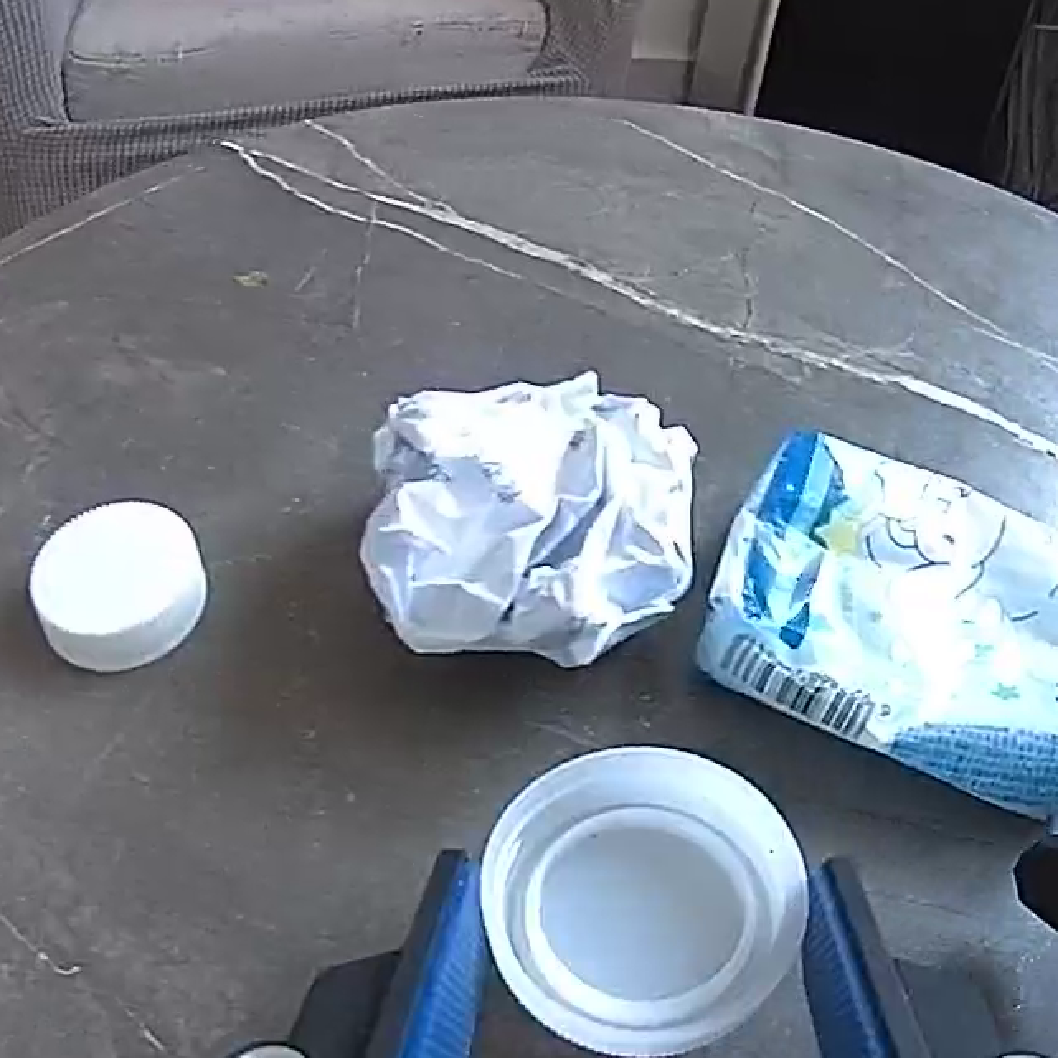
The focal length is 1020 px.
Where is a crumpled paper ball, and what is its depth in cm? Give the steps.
Location: (537, 525)
Edge pixels: (368, 514), (693, 523)
Size in the image = √((693 - 368)² + (523 - 514)²) = 325 px
Real size ≈ 5.0 cm
Depth = focal length × real size / size in the image = 1020 × 5.0 / 325 = 15.7 cm
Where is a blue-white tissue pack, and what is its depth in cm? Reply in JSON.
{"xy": [916, 641], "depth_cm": 16.6}
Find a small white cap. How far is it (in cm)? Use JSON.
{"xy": [119, 586], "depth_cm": 15.2}
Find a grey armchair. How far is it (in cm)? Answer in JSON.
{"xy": [306, 14], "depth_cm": 80.4}
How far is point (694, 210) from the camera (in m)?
0.282
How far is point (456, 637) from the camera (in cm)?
14.4
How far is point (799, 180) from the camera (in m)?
0.309
